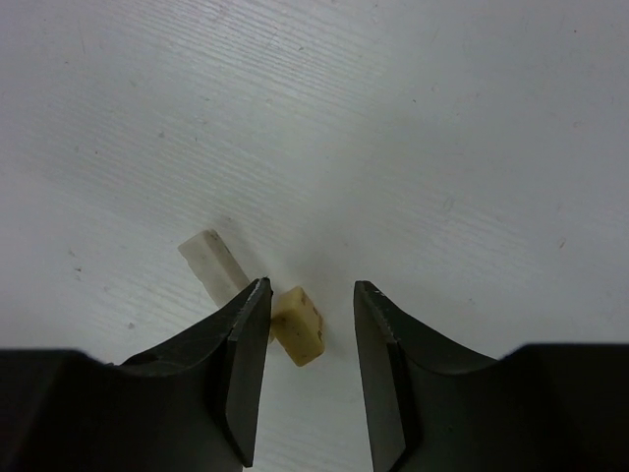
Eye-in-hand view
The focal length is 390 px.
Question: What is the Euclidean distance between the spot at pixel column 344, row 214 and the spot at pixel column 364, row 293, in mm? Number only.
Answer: 54

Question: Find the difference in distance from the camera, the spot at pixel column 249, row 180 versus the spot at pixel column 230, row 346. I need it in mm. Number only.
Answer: 86

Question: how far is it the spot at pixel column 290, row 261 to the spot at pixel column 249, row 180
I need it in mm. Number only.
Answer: 40

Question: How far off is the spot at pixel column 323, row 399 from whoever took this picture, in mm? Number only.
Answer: 179

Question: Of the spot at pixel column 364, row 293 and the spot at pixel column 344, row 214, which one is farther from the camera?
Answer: spot at pixel column 344, row 214

